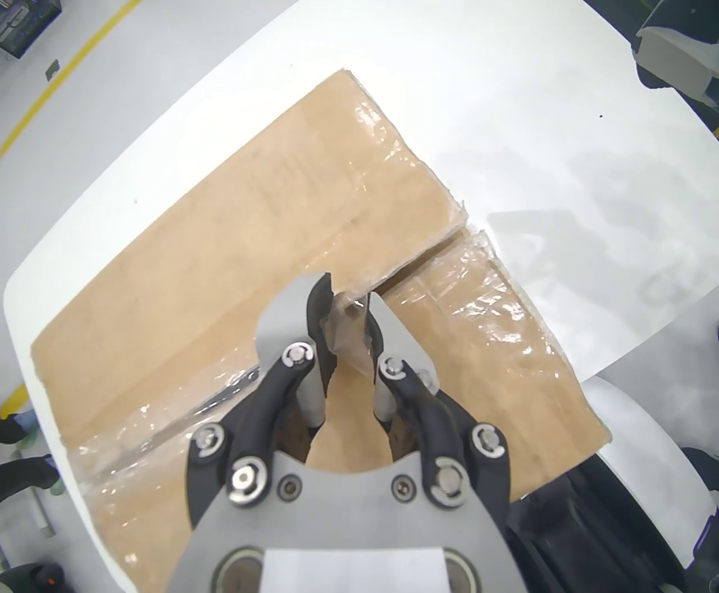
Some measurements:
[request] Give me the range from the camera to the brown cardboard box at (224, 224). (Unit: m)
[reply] The brown cardboard box at (224, 224) sits 0.158 m from the camera.
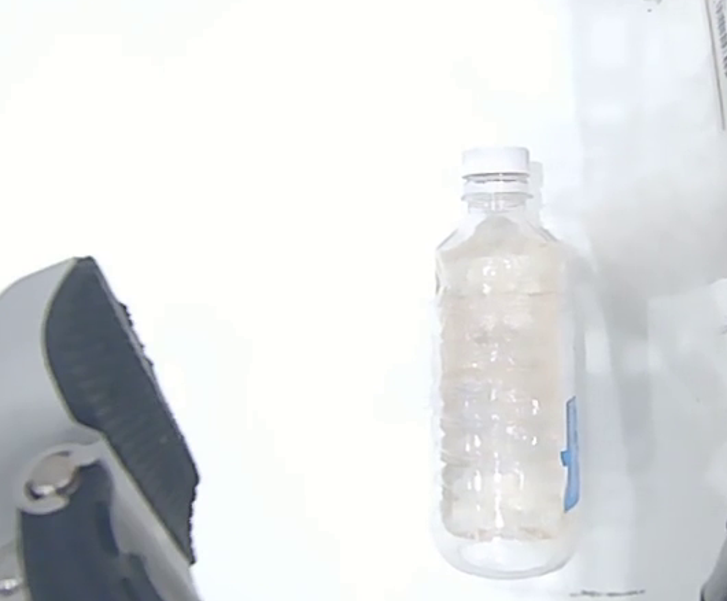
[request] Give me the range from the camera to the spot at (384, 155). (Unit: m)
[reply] The spot at (384, 155) sits 0.323 m from the camera.
